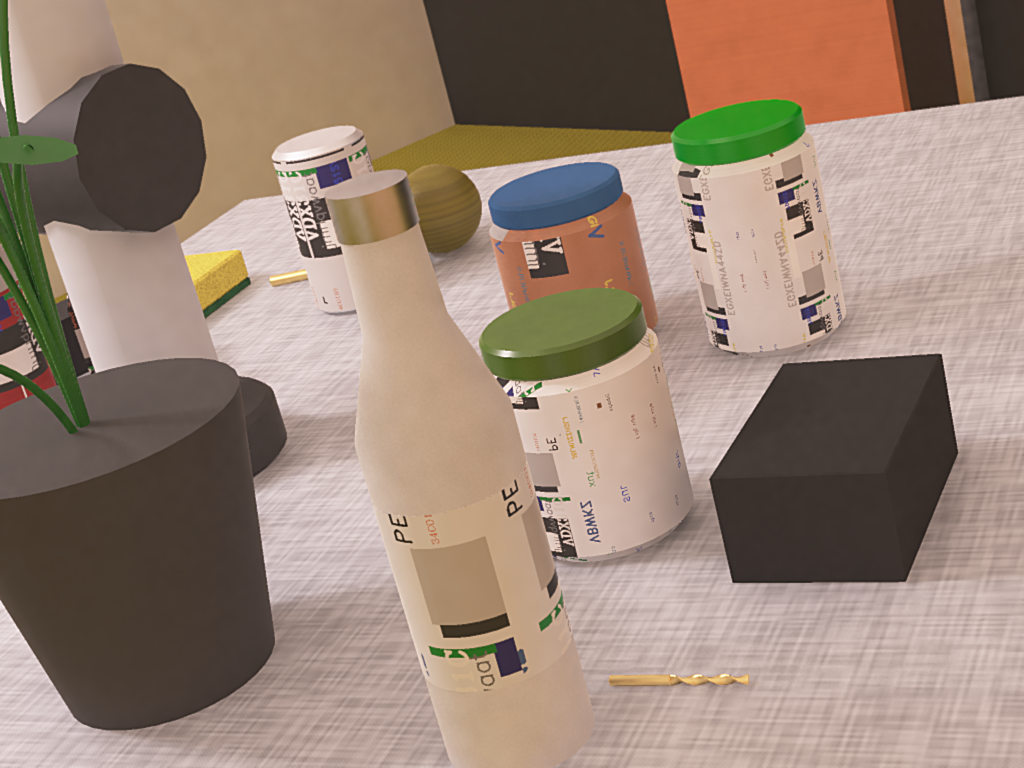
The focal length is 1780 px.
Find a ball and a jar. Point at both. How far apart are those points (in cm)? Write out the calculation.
Ball: at (445, 206), depth ~ 131.0 cm
Jar: at (568, 235), depth ~ 102.7 cm
Difference across the image ~ 9.3 cm
Depth difference = 131.0 - 102.7 = 28.3 cm
Distance = sqrt(difference across the image**2 + depth difference**2) = sqrt(9.3**2 + 28.3**2) = 29.8 cm
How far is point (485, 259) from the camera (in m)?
1.309
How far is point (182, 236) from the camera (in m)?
4.873
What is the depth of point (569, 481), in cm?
80.6
